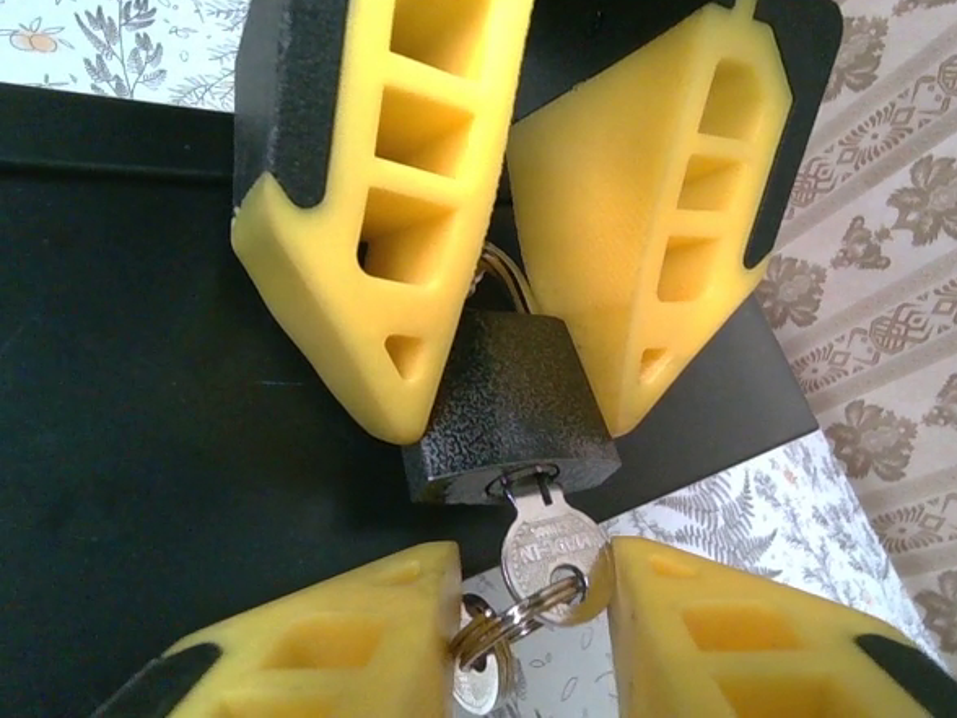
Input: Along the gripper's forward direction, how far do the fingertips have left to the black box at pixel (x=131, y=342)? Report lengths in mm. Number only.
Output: 11
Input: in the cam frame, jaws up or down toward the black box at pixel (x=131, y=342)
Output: up
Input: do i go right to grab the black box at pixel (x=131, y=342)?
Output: no
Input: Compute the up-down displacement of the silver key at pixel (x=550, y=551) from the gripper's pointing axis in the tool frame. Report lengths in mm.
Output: up 9
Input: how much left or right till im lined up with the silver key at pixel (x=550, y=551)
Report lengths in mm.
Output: right 2
